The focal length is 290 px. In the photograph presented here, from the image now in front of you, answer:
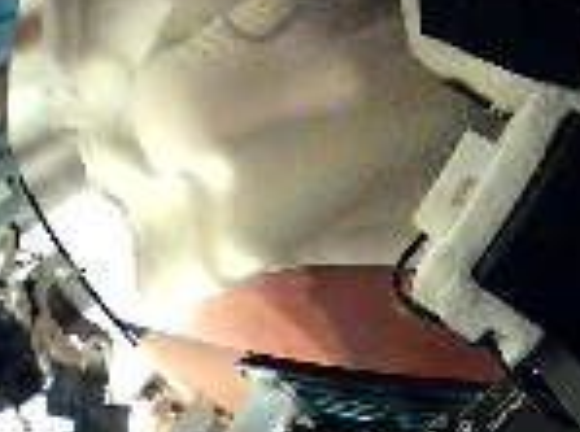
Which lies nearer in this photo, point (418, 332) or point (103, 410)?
point (418, 332)

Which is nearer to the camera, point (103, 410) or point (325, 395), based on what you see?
point (103, 410)

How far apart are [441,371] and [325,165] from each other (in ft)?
0.59

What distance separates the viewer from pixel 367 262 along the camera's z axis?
0.17m

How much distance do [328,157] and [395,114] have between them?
36mm

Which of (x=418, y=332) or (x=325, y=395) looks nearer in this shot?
(x=418, y=332)

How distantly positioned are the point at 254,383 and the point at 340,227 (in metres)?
0.51

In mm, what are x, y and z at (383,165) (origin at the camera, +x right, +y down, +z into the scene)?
(40, -23, 124)

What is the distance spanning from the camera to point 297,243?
0.587ft

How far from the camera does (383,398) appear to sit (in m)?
0.35

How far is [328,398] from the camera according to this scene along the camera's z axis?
440 millimetres

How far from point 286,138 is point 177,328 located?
44.6 centimetres

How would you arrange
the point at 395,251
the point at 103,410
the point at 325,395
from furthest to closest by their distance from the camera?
the point at 325,395, the point at 103,410, the point at 395,251

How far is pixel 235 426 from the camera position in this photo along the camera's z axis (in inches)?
18.02

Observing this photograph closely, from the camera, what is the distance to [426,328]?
17.2 centimetres

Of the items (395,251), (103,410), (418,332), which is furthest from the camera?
(103,410)

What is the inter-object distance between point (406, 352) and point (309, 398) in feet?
1.22

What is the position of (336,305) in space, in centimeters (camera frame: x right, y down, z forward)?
(3.3, 6.6, 21.0)

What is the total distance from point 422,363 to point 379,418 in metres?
0.29

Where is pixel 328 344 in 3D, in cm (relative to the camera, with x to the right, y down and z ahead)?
(3.2, 11.4, 24.5)

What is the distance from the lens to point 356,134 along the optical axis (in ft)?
0.40

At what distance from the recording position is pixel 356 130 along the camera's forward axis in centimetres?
12.2

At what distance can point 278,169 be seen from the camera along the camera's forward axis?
0.15m
